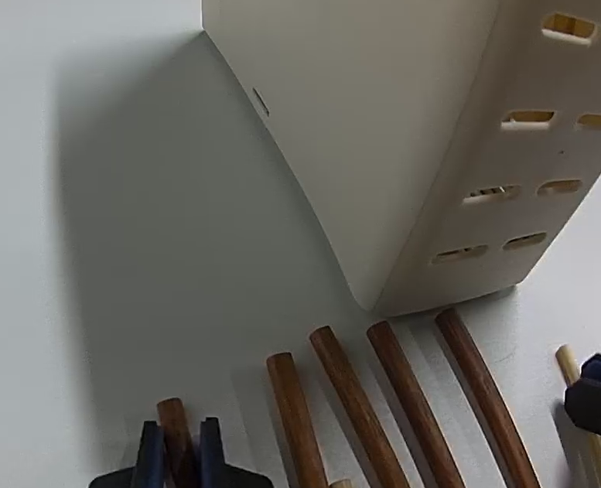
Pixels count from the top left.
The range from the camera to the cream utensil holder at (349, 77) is 11.5 centimeters.
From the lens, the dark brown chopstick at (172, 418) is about 11.3 centimeters away.
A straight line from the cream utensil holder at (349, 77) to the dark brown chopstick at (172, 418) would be 9.8 centimeters long.
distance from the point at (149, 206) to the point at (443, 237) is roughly 9.8 centimeters
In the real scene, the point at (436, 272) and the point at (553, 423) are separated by 6.7 centimeters, point to point.
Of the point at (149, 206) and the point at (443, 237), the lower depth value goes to the point at (443, 237).
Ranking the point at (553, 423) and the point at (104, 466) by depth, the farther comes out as the point at (553, 423).
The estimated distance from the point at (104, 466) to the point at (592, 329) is 17.7 centimeters.
